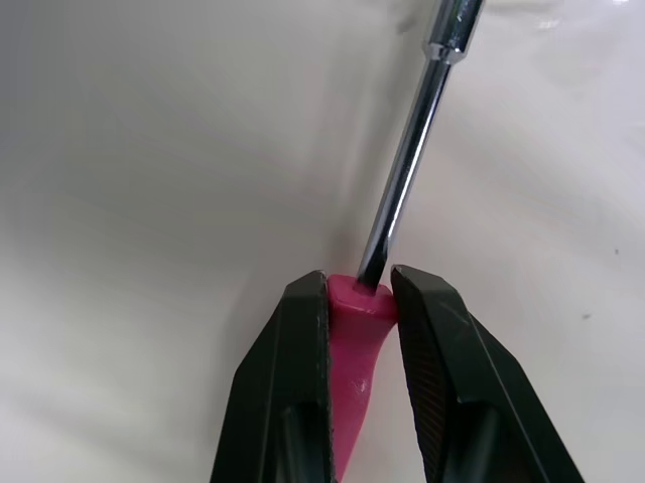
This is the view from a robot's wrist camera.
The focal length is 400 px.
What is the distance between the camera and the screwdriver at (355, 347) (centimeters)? 9.3
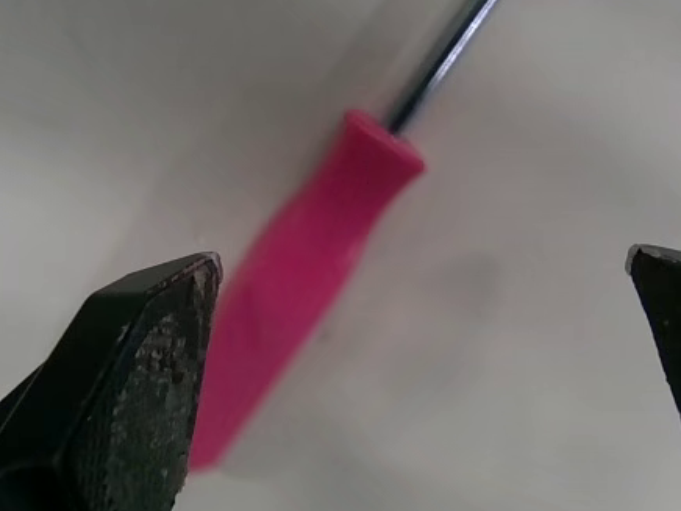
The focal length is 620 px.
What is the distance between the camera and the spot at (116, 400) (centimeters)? 6.5
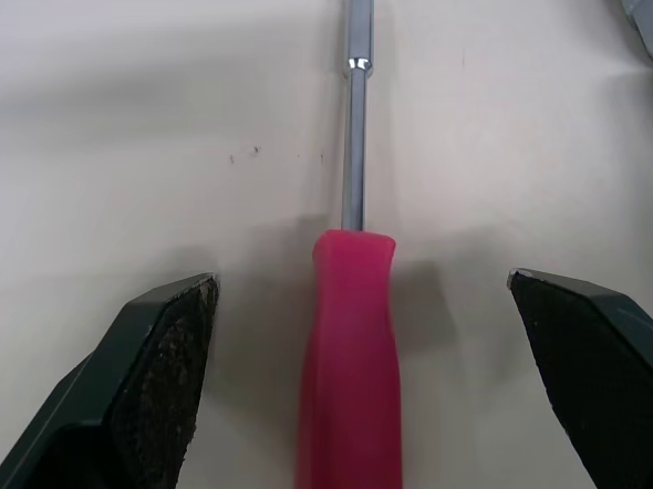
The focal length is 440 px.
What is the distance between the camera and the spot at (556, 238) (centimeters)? 12.4
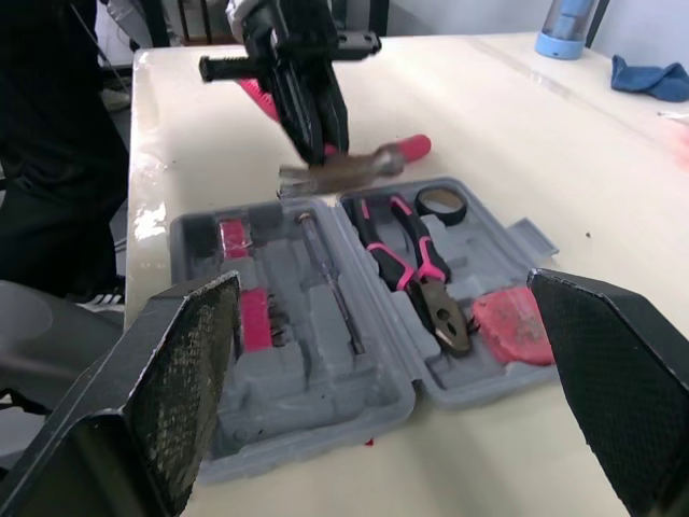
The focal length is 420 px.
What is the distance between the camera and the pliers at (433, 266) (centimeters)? 29.0
